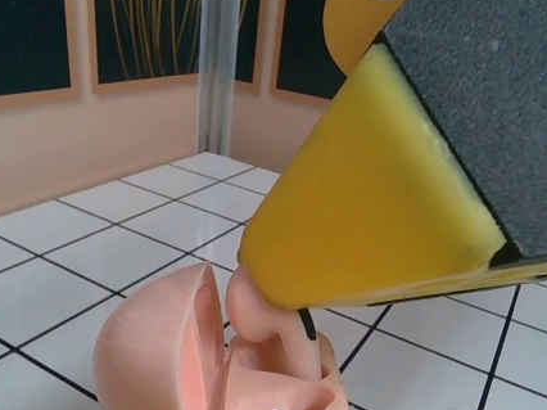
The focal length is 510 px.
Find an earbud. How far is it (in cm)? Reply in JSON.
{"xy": [256, 318], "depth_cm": 8.7}
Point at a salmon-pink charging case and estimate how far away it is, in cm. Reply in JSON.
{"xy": [179, 397], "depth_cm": 6.3}
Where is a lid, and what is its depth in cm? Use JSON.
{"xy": [159, 346], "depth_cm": 6.6}
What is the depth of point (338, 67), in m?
0.73
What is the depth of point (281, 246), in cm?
8.1
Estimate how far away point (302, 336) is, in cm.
8.7
